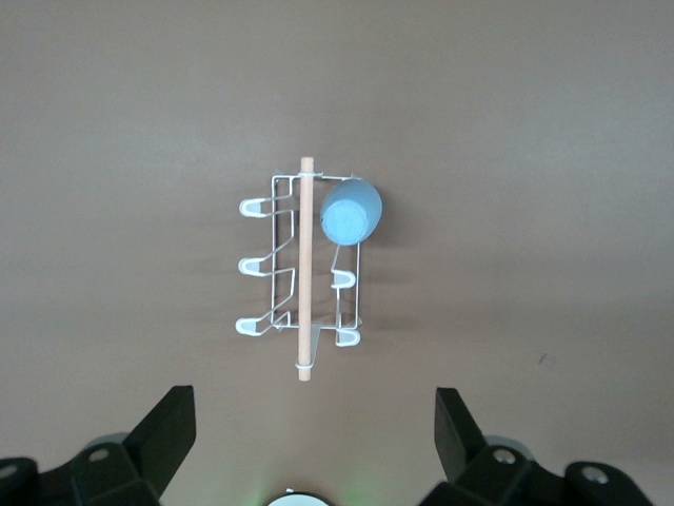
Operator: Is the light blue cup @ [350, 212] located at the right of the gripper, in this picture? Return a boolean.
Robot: True
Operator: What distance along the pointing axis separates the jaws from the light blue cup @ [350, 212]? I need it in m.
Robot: 0.295 meters.
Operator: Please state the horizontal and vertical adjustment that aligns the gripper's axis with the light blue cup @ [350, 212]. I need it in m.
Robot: Right by 0.021 meters / up by 0.086 meters.
